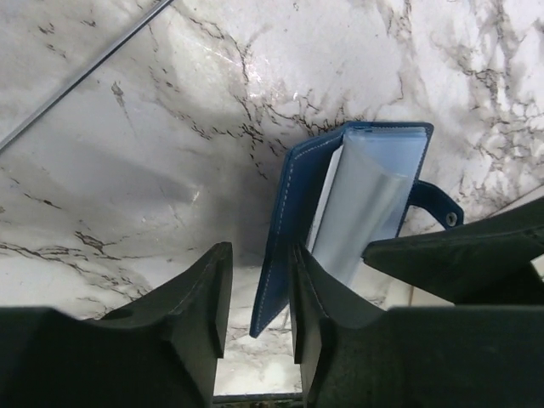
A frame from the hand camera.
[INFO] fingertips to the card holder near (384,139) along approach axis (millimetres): 72
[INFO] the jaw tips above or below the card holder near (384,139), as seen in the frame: below
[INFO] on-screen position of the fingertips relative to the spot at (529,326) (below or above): above
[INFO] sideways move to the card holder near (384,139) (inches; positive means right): +2.8
